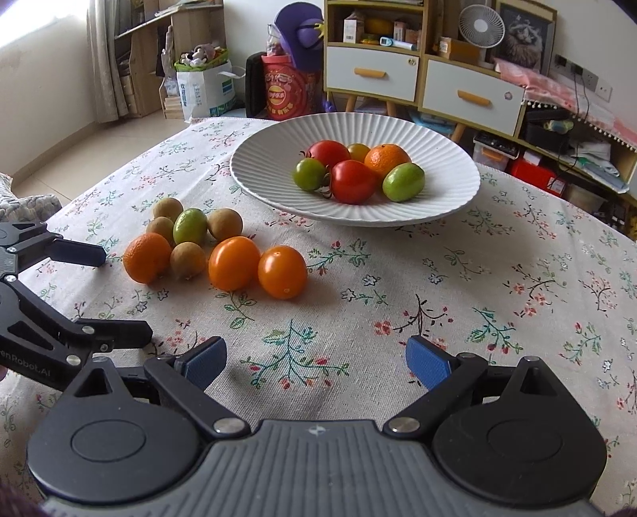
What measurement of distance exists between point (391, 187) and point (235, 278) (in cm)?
12.7

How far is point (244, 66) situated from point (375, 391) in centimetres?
173.3

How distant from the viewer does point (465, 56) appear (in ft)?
2.356

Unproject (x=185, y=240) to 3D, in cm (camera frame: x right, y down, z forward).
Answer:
(-9.4, -2.2, 19.9)

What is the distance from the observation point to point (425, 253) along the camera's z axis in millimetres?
205

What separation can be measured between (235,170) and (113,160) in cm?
141.7

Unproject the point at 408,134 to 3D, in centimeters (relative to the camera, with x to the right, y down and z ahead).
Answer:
(9.6, -14.2, 27.5)

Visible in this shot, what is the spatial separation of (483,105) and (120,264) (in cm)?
109.6

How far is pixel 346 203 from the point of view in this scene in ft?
0.741

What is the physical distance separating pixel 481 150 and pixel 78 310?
3.953 ft

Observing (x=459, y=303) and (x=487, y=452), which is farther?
(x=459, y=303)

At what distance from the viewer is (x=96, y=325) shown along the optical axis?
122mm

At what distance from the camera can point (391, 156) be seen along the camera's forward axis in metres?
0.220

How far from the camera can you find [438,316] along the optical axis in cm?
16.9

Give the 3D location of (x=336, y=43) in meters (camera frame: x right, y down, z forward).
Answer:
(0.077, -0.844, 0.865)

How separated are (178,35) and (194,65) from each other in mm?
296

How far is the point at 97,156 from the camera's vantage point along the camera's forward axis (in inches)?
48.46

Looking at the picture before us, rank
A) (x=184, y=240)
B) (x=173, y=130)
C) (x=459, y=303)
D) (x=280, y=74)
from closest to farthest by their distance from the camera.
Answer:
(x=459, y=303) → (x=184, y=240) → (x=280, y=74) → (x=173, y=130)

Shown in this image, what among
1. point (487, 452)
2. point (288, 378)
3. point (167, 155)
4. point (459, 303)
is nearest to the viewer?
point (487, 452)

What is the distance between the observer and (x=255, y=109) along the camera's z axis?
1238 mm

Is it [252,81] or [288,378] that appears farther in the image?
[252,81]

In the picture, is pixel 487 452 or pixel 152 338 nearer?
pixel 487 452

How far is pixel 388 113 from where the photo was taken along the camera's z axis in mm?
1017
